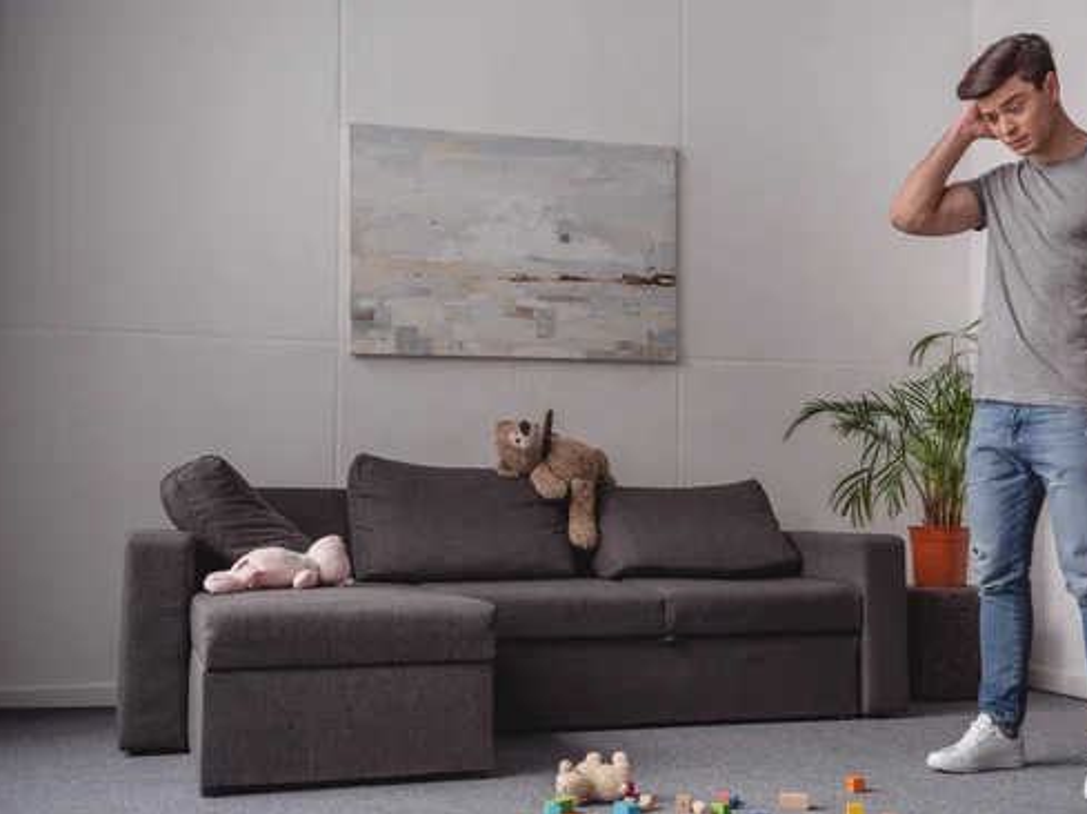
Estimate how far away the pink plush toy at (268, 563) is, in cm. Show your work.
Endpoints: (205, 577), (351, 563)
Actual size ~ 38.6 cm
Apparent size = sqrt((351 - 205)**2 + (577 - 563)**2) = 147 px
Focal length ~ 1480 px
Distance = focal length * actual size / apparent size = 1480 * 38.6 / 147 = 388.6 cm
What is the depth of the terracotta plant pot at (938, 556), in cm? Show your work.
Endpoints: (938, 525), (938, 588)
Actual size ~ 22.0 cm
Apparent size = 588 - 525 = 63 px
Distance = focal length * actual size / apparent size = 1480 * 22.0 / 63 = 516.8 cm
